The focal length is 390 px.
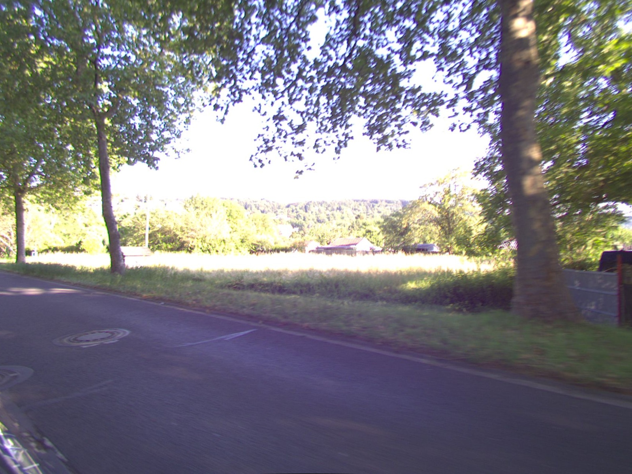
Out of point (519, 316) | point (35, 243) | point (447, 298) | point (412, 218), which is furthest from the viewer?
point (35, 243)

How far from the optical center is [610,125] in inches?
406

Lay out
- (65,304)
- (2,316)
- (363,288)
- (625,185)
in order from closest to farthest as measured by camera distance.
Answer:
(2,316), (65,304), (625,185), (363,288)

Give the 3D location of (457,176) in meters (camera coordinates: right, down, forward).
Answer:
(16.40, -6.79, 45.95)

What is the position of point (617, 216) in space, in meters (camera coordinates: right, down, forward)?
(6.96, -0.47, 9.15)

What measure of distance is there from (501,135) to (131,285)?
10.4 m

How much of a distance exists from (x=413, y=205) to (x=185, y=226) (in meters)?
31.6

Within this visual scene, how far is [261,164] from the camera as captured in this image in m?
10.3

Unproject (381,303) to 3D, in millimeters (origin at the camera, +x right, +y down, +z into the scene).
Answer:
(2591, 2554, 15531)

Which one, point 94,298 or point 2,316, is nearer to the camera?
point 2,316

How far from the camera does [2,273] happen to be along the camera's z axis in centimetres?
1858

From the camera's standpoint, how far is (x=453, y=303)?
15548 mm

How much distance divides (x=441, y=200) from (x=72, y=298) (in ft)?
142

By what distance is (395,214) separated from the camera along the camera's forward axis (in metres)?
50.4

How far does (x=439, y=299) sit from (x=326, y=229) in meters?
55.6

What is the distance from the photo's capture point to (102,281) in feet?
41.5

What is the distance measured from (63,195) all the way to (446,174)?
129 ft

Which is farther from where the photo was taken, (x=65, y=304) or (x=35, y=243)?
(x=35, y=243)

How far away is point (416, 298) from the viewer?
1608cm

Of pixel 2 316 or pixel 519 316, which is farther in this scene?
pixel 519 316

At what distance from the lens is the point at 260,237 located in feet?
204

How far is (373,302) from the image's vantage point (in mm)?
16265

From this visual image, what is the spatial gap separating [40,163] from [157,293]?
22588 millimetres
